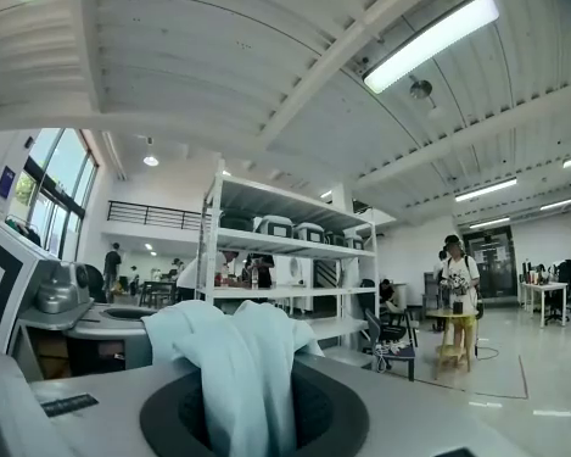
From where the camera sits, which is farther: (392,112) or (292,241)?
(392,112)

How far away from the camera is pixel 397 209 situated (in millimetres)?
4198

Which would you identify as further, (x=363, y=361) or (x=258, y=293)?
(x=363, y=361)

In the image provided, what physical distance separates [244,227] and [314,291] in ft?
2.669

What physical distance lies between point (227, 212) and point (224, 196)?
9.55 inches

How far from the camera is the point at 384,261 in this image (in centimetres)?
571.5

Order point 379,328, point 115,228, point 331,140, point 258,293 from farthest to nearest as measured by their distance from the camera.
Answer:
point 115,228, point 331,140, point 379,328, point 258,293

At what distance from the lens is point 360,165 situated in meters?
2.905

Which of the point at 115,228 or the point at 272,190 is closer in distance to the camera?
the point at 272,190

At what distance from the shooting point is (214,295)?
1054mm

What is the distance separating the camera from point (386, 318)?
2.517m

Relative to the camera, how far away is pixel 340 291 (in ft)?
5.554

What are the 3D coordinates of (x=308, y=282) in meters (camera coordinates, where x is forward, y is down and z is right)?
(4.803, 1.428, 0.640)

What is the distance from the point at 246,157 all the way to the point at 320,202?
1.154 metres

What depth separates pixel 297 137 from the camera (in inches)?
91.81

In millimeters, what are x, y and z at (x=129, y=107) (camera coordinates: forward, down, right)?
(1392, -1354, -1592)

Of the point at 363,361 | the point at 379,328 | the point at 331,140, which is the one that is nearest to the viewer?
the point at 379,328

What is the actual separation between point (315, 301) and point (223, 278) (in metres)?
4.009

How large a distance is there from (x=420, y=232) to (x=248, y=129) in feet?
17.877

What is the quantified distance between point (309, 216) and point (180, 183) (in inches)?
249.96

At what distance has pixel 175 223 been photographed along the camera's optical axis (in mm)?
6141

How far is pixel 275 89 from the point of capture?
166.3 centimetres

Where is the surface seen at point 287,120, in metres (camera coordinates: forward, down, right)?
(1.859, -1.161, 0.045)
